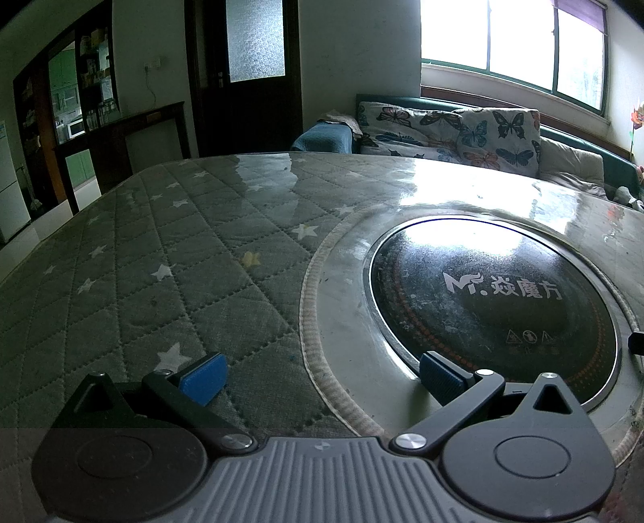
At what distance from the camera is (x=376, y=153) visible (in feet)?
4.80

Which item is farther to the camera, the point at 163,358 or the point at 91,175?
the point at 91,175

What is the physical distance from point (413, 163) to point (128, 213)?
45.4cm

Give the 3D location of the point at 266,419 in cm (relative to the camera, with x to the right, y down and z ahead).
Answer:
(-2.9, 6.7, 13.8)

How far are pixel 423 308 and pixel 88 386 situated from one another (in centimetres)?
19.7

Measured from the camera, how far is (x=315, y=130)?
1288 millimetres

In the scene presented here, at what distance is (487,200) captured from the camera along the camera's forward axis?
0.35 m

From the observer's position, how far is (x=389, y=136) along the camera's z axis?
1.54 metres

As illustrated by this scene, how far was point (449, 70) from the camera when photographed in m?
1.81

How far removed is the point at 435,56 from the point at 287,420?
2.79 metres

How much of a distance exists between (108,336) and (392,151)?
1563 millimetres

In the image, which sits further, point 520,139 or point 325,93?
point 325,93

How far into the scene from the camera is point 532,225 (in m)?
0.30

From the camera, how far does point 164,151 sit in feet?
6.73

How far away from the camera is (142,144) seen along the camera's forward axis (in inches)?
79.65

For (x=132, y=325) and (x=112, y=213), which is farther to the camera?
(x=112, y=213)

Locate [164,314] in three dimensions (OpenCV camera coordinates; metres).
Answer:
(-0.116, 0.021, 0.197)
